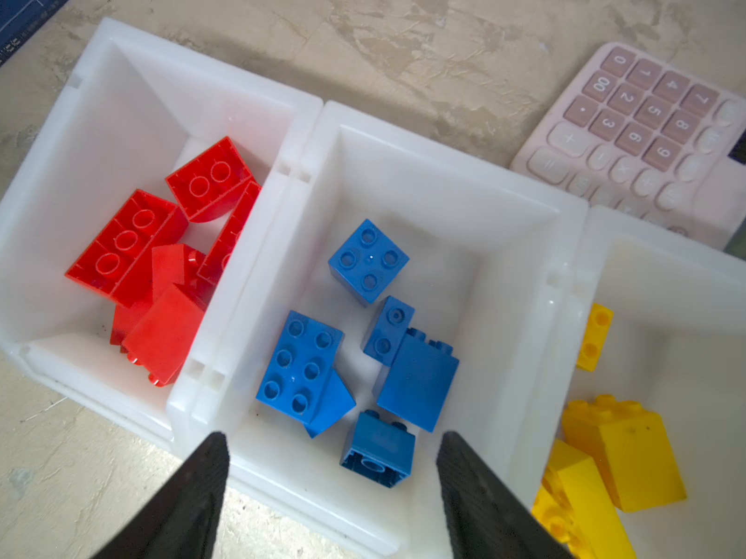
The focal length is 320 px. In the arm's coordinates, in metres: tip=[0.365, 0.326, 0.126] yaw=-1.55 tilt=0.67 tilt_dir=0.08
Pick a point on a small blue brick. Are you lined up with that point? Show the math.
Small blue brick: pixel (377, 452)
Spot straight below the gripper: (337, 401)
Gap right in the picture ≈ 0.020 m
Gap up in the picture ≈ -0.020 m
Picture right, in the arm's axes = (cos(yaw), sin(yaw)) = (cos(-1.55), sin(-1.55)) = (0.021, -1.000)
Picture up, in the arm's axes = (-sin(yaw), cos(yaw)) = (1.000, 0.021)
Move = gap right * picture right + gap up * picture up = 0.020 * (0.021, -1.000) + (-0.020) * (1.000, 0.021) = (-0.020, -0.020) m
Goal = tip + move = (0.365, 0.326) + (-0.020, -0.020) = (0.345, 0.306) m
Distance to move = sqrt((-0.020)^2 + (-0.020)^2) = 0.028 m
Lined up (within 0.02 m)? 0.028 >= 0.02, so no
